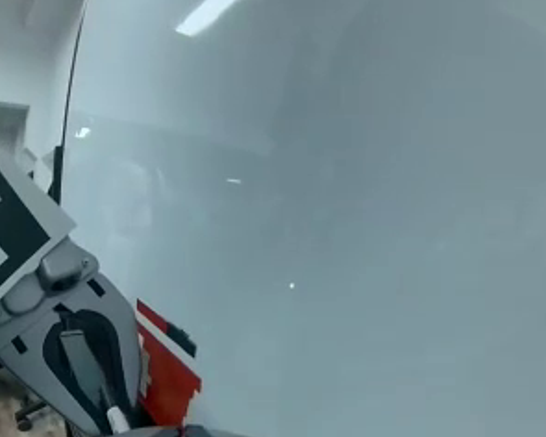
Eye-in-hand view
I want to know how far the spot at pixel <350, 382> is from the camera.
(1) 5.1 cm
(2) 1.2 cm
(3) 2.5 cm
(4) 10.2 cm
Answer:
4
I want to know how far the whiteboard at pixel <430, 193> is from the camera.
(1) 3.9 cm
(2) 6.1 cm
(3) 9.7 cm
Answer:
3
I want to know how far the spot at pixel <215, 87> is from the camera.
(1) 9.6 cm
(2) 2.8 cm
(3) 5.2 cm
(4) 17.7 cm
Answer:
4
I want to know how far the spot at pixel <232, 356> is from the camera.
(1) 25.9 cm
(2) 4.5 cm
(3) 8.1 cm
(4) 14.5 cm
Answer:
4
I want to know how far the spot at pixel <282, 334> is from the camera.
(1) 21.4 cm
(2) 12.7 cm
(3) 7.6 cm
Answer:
2
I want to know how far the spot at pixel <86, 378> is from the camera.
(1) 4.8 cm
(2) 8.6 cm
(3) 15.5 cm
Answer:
3
